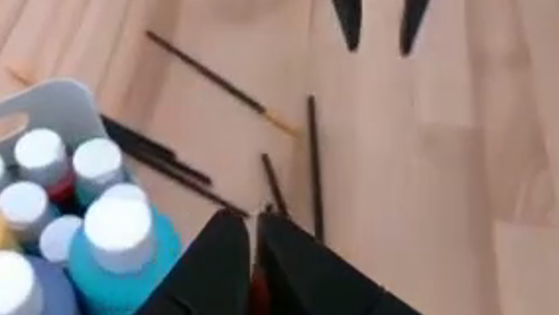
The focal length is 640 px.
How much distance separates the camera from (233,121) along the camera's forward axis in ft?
1.619

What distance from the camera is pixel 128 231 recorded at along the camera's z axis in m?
0.248

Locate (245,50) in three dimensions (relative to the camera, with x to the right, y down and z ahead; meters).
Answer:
(-0.031, -0.091, 0.538)

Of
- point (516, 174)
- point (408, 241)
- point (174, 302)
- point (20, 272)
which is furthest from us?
point (516, 174)

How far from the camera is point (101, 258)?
0.251 metres

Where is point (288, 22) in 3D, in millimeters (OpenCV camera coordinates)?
(6, -118, 561)

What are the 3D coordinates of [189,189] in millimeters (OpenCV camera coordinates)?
(-65, 23, 454)

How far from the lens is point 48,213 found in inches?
12.84

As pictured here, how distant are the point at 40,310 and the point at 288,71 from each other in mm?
328

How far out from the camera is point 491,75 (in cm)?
54.5

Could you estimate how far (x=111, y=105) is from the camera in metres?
0.491

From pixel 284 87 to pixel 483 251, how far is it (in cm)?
18.9

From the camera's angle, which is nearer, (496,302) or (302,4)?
(496,302)

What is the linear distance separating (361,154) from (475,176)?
0.271 ft

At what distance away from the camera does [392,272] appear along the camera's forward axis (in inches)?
17.09

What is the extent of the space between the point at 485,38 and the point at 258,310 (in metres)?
0.524

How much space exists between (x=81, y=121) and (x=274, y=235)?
13.65 inches

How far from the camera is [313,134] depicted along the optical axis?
493 mm

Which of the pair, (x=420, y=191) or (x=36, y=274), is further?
(x=420, y=191)

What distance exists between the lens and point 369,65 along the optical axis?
0.539 m

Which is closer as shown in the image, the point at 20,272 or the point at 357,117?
the point at 20,272

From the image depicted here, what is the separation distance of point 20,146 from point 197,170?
15.0 cm

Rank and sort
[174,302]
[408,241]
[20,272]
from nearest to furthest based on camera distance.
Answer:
[174,302], [20,272], [408,241]
